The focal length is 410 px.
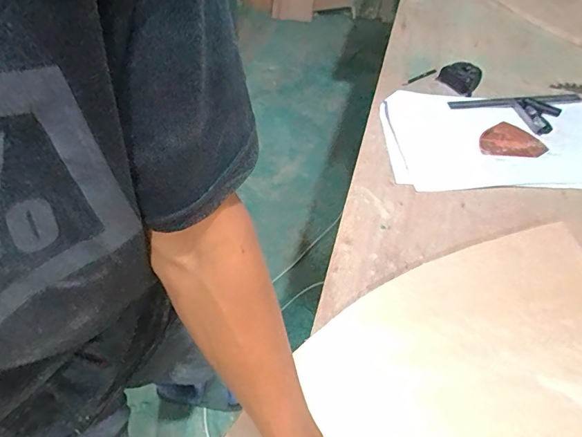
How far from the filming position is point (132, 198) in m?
0.223

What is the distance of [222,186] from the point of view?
24.7 cm

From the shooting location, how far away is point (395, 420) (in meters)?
0.448

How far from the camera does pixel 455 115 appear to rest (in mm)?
807

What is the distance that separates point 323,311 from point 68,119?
42.6 cm

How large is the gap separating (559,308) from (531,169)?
0.278 m

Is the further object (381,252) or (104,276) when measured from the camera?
(381,252)

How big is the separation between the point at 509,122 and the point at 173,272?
743mm

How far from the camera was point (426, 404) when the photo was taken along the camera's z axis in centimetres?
46.1

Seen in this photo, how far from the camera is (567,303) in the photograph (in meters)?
0.535

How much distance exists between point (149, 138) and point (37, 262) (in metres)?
0.096

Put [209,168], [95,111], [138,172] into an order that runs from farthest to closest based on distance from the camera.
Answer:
[209,168] → [138,172] → [95,111]

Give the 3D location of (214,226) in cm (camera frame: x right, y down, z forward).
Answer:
(-4.9, 0.5, 26.6)

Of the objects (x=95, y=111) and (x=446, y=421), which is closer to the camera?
(x=95, y=111)

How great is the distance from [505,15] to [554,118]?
1.622 feet

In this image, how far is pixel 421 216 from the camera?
2.164 feet

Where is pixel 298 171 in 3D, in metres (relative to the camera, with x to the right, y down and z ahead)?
(0.037, -0.218, 1.888)

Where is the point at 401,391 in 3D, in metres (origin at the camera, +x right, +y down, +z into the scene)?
(0.127, 0.198, 0.469)

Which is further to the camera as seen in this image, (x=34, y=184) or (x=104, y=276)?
(x=104, y=276)

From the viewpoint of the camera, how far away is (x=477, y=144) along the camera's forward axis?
29.26 inches

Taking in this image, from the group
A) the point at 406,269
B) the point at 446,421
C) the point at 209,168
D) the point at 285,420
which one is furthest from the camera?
the point at 406,269

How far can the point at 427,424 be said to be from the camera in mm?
445
